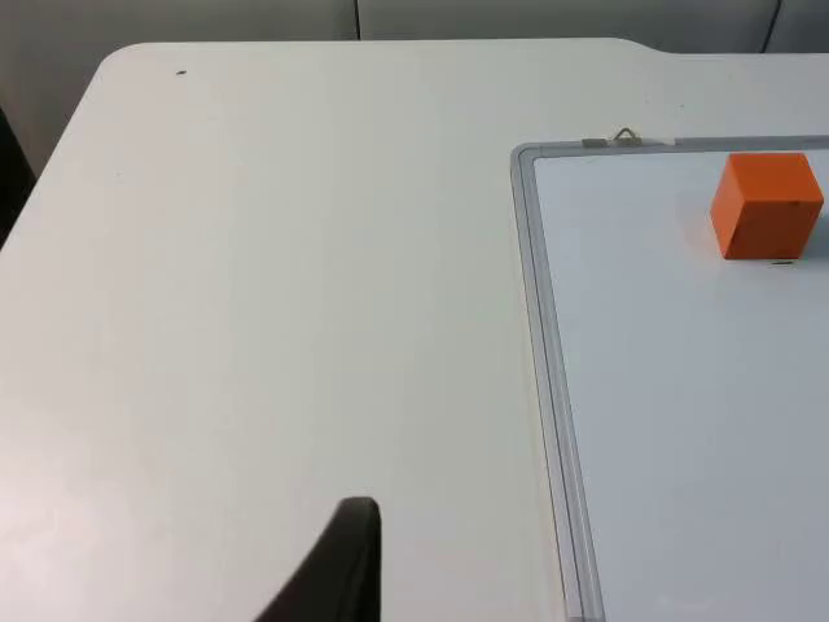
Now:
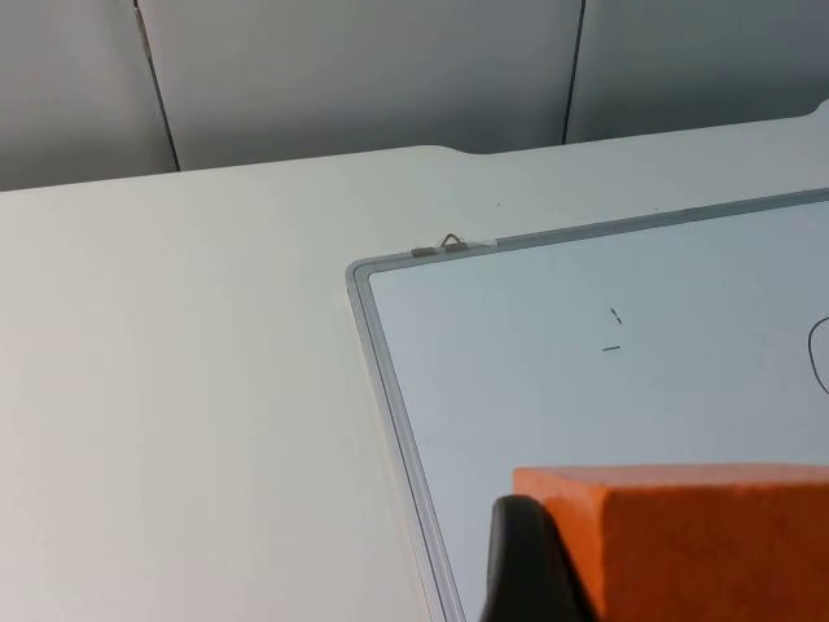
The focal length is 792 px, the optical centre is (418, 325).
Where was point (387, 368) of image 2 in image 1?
[540, 254]
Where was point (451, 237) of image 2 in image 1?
[626, 132]
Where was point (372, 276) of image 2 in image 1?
[537, 161]
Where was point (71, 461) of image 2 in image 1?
[233, 295]
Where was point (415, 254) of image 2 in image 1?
[585, 144]
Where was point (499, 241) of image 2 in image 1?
[678, 141]
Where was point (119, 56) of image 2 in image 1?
out of view
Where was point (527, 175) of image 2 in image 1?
[719, 78]
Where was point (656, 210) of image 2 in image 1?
out of view
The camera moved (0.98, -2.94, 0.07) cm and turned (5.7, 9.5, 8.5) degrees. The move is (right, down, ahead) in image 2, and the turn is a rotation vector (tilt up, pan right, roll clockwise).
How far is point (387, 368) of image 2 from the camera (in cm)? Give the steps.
Match in image 1: (540, 254)
Lens distortion: small
Without the rotation = (540, 254) rotated by (-5.7, -9.5, -8.5) degrees = (402, 326)
Parallax in y = 326 - 368 = -42 px
Pixels from centre = 326 - 325 = 1 px
Depth = (focal length · move down - pixels from centre · move ahead) / parallax = (792 · (-2.94) - 1 · 0.07) / (-42) = (-2328.48 - 0.07) / (-42) = -2328.55 / (-42) = 55.4 cm
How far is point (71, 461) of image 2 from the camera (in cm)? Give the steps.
Match in image 1: (233, 295)
Lens distortion: small
Without the rotation = (233, 295) rotated by (-5.7, -9.5, -8.5) degrees = (91, 414)
Parallax in y = 414 - 461 = -47 px
Pixels from centre = 414 - 325 = 89 px
Depth = (focal length · move down - pixels from centre · move ahead) / parallax = (792 · (-2.94) - 89 · 0.07) / (-47) = (-2328.48 - 6.23) / (-47) = -2334.71 / (-47) = 49.7 cm
